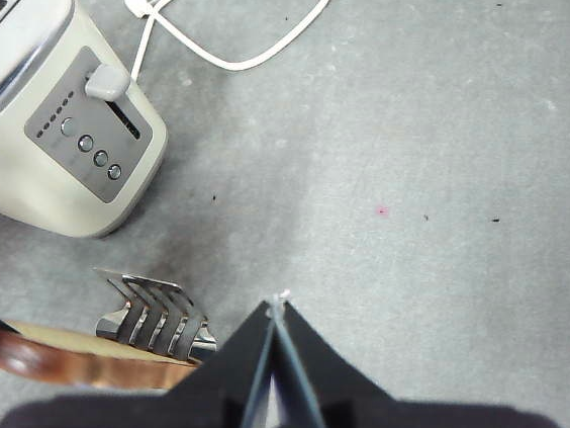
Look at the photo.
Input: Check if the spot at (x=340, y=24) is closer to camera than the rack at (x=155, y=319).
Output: No.
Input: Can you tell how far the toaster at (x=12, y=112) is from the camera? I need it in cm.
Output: 30.1
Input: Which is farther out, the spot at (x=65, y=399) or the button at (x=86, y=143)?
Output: button at (x=86, y=143)
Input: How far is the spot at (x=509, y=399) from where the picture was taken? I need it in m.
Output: 0.310
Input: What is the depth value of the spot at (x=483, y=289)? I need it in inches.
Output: 13.6
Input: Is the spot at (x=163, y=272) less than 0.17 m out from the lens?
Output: No.
